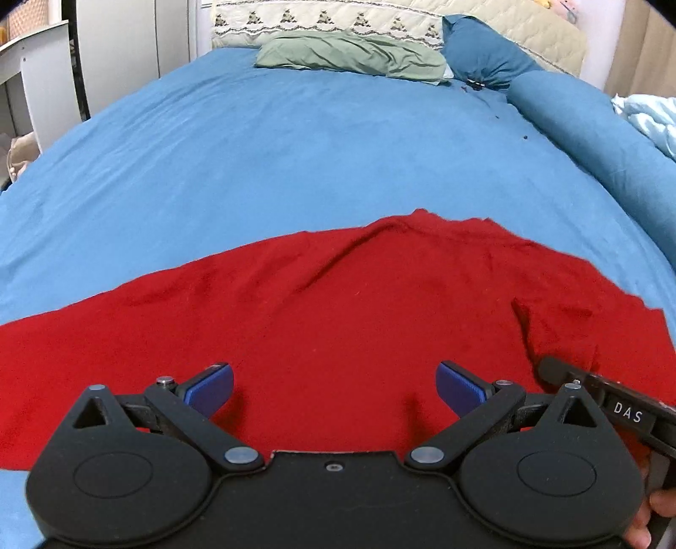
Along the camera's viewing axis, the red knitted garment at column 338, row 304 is 22.1cm out.
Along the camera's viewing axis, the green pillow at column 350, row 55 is 75.5cm out.
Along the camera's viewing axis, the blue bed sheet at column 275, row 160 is 35.7cm out.
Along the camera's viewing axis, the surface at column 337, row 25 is 92.6cm out.
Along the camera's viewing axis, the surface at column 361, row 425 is 16.5cm out.
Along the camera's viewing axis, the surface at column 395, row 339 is 20.5cm out.
